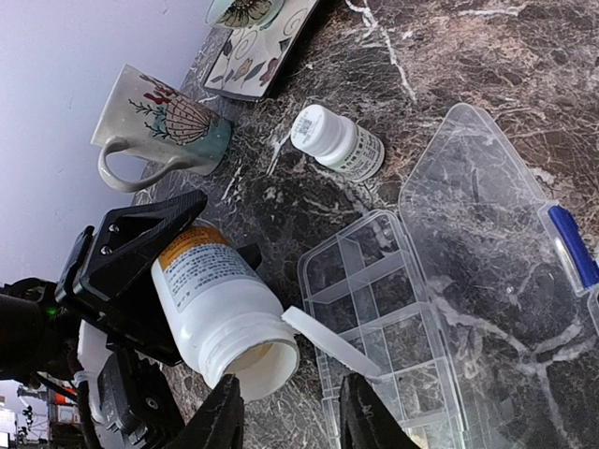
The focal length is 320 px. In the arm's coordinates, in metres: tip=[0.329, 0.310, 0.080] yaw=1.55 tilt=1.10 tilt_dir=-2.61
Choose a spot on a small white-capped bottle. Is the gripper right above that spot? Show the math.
Small white-capped bottle: pixel (328, 136)
Spot straight below the gripper: (396, 372)
Error right in the picture ≈ 0.001 m
Error up in the picture ≈ 0.112 m
Picture right, in the arm's axes = (cos(yaw), sin(yaw)) = (cos(1.55), sin(1.55)) = (0.021, 1.000)
Picture up, in the arm's axes = (-sin(yaw), cos(yaw)) = (-1.000, 0.021)
Move = error right * picture right + error up * picture up = 0.001 * (0.021, 1.000) + 0.112 * (-1.000, 0.021) = (-0.112, 0.003) m
Target = tip + move = (0.329, 0.310) + (-0.112, 0.003) = (0.217, 0.313) m
Distance to move = sqrt((-0.112)^2 + 0.003^2) = 0.112 m
Lined up (within 0.02 m)? 0.112 >= 0.02, so no
